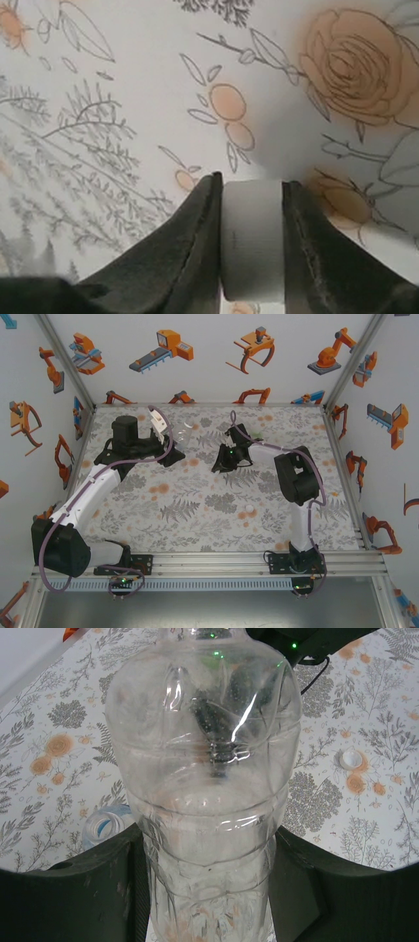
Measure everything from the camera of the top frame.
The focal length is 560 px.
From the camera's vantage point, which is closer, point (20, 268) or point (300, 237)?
point (300, 237)

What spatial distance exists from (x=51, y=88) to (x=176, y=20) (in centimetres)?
8.3

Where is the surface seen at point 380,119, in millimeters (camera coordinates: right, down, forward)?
(37, -8, 118)

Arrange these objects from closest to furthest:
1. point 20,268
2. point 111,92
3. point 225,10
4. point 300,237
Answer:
1. point 300,237
2. point 225,10
3. point 111,92
4. point 20,268

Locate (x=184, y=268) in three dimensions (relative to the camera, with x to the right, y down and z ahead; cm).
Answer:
(-0.4, 1.7, 8.8)

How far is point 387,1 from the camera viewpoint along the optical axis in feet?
0.33

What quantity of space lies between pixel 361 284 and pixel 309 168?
64mm

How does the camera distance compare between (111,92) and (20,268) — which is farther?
(20,268)

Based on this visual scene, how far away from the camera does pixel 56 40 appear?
0.19 m

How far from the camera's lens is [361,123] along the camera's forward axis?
12.2cm

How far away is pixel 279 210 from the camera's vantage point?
5.20 inches

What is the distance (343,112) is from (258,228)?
33mm

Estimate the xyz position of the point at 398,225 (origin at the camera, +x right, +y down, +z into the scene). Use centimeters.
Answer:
(4.5, 1.6, 13.0)

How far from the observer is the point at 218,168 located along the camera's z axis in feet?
0.55

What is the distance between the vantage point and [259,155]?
151 mm

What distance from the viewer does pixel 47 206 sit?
0.28 metres

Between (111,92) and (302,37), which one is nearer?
(302,37)

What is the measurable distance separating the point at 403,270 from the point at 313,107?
0.05 meters

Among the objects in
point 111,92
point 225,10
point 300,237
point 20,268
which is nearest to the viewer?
point 300,237

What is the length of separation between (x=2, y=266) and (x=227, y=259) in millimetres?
299

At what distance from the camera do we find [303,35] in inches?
4.72

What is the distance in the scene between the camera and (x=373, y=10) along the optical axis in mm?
105

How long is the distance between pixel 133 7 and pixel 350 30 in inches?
2.68
